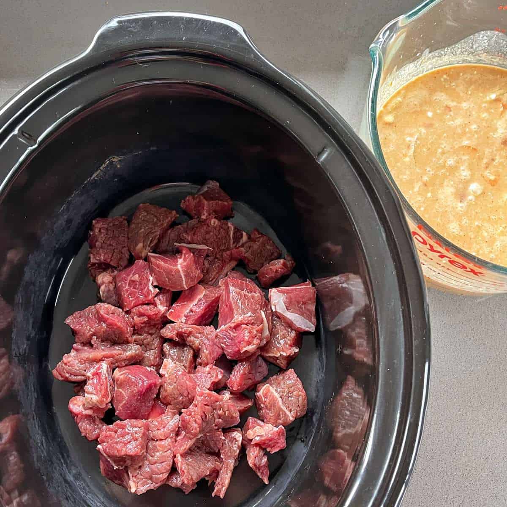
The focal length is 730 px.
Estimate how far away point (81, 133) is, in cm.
45.8
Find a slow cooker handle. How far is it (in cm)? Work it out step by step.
Position in the image: (174, 34)
Edge pixels: (98, 31), (253, 43)
Size in pixels = sqrt((253 - 98)^2 + (43 - 31)^2) = 155 px
Real size ≈ 9.1 cm
Distance from the camera = focal length * real size / size in pixels = 730 * 9.1 / 155 = 42.9 cm
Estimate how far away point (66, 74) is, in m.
0.425
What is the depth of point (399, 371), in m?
0.412
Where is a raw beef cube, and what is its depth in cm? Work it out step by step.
Position in the image: (93, 356)
Edge pixels: (53, 370), (142, 349)
Size in pixels = sqrt((142 - 53)^2 + (370 - 349)^2) = 91 px
Real size ≈ 6.2 cm
Distance from the camera = focal length * real size / size in pixels = 730 * 6.2 / 91 = 49.7 cm
